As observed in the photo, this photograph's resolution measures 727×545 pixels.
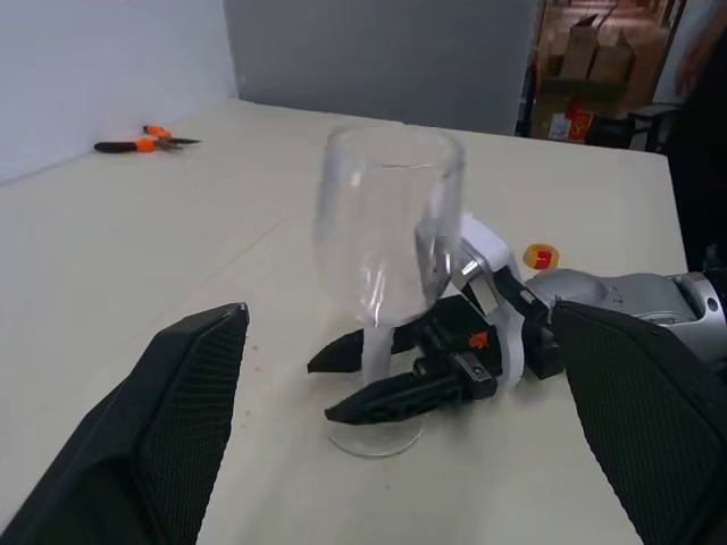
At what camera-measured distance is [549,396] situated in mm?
283

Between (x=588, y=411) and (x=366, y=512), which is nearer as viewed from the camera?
(x=588, y=411)

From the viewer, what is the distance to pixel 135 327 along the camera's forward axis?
0.346 metres

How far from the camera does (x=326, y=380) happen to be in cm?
29.8

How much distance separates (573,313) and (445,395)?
0.172m

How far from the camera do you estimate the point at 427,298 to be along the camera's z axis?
0.211 metres

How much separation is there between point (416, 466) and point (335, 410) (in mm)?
55

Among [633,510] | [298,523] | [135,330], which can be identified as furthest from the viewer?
[135,330]

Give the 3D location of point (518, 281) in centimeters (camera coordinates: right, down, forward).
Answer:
(8.2, 0.2, 23.2)

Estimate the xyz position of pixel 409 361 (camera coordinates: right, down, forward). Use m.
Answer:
(0.033, 0.058, 0.306)

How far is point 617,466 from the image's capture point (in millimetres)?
79

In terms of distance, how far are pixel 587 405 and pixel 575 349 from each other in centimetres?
1.2

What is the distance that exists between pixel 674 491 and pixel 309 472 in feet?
0.701

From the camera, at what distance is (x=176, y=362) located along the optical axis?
7.0 cm

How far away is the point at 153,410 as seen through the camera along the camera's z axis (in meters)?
0.062

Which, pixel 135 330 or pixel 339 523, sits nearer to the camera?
pixel 339 523

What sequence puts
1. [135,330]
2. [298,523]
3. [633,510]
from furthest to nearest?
[135,330]
[298,523]
[633,510]

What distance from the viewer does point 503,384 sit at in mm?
261

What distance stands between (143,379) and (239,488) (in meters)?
0.207

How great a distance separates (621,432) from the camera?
0.078 m

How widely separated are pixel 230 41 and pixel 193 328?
0.897 metres

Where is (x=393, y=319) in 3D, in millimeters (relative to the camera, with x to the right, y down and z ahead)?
(15, 20, 213)

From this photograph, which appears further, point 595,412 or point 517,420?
point 517,420
